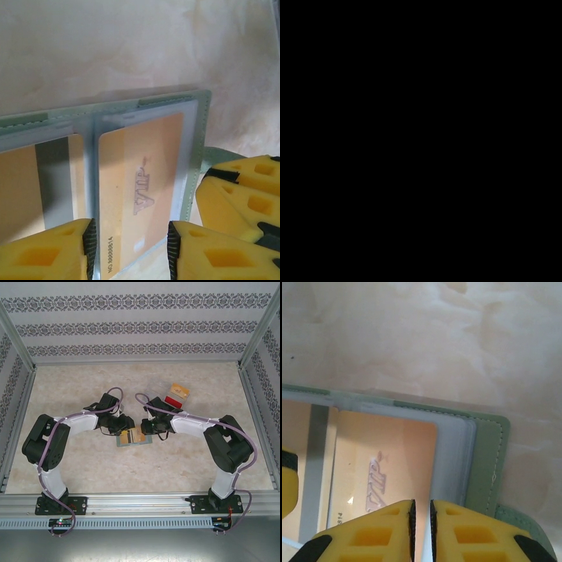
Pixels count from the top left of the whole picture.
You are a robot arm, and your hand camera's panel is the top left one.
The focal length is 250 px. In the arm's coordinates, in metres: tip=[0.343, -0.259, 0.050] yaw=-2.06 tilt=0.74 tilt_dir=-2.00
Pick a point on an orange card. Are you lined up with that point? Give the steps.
Orange card: pixel (140, 189)
Spot straight below the gripper: (92, 199)
Offset right in the image ≈ 0.028 m
Offset up in the image ≈ -0.006 m, after correcting for the viewing angle (in raw pixels, the point is above the landing spot)
Image right, in the arm's axes = (cos(yaw), sin(yaw)) = (cos(-2.06), sin(-2.06)) = (-0.470, -0.883)
Image up, in the arm's axes = (-sin(yaw), cos(yaw)) = (0.883, -0.470)
Move = offset right × image right + offset up × image up = 0.028 × (-0.470, -0.883) + (-0.006) × (0.883, -0.470) = (-0.018, -0.022) m
New position = tip + move = (0.343, -0.259) + (-0.018, -0.022) = (0.325, -0.281) m
Length of the move = √((-0.018)² + (-0.022)²) = 0.028 m
Lined up (within 0.02 m)? 0.028 ≥ 0.02, so no
